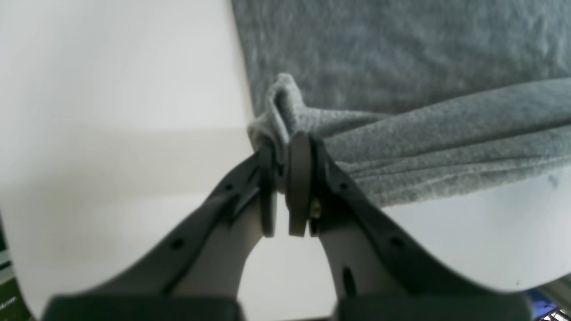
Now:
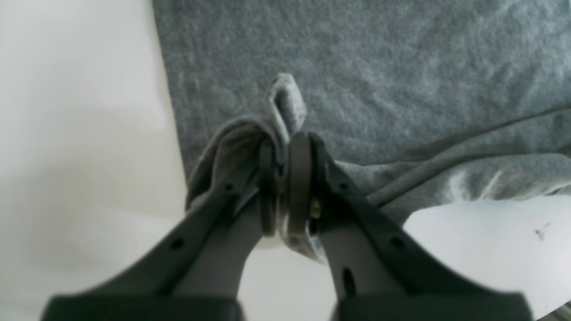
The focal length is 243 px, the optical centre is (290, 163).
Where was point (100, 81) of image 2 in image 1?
[154, 35]
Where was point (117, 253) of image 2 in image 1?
[161, 180]
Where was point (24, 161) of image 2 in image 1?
[93, 101]
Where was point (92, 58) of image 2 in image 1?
[149, 16]
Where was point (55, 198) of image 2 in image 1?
[115, 132]
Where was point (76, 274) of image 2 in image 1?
[128, 198]
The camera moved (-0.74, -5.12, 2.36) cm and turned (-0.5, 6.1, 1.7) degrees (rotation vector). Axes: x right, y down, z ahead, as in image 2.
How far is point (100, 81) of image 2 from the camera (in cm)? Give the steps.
Match in image 1: (154, 35)
Lens distortion: small
With the camera's turn undone = (154, 35) rotated by (0.5, -6.1, -1.7) degrees = (113, 28)
Parallax in y = 28 - 81 = -53 px
Pixels from centre = 28 - 163 = -135 px
Depth = (focal length · move down - pixels from centre · move ahead) / parallax = (243 · (-5.12) - (-135) · 2.36) / (-53) = (-1244.16 - (-318.6)) / (-53) = -925.56 / (-53) = 17.5 cm
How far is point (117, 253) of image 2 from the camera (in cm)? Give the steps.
Match in image 1: (161, 180)
Lens distortion: small
With the camera's turn undone = (161, 180) rotated by (0.5, -6.1, -1.7) degrees = (126, 183)
Parallax in y = 183 - 253 = -70 px
Pixels from centre = 183 - 163 = 20 px
Depth = (focal length · move down - pixels from centre · move ahead) / parallax = (243 · (-5.12) - 20 · 2.36) / (-70) = (-1244.16 - 47.2) / (-70) = -1291.36 / (-70) = 18.4 cm
